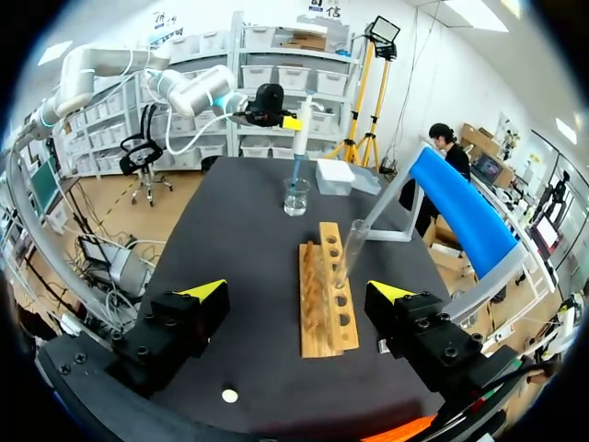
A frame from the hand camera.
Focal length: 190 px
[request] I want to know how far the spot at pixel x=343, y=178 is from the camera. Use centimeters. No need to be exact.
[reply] 57
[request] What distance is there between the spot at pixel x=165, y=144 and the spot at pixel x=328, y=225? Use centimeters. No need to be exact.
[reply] 256
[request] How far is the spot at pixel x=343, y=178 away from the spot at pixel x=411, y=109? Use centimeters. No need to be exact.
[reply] 238
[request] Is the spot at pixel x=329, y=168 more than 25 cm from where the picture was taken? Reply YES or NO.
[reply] YES.
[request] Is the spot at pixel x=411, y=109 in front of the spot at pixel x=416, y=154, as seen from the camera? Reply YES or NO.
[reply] NO.
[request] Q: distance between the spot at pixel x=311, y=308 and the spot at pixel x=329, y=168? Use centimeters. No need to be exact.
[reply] 44
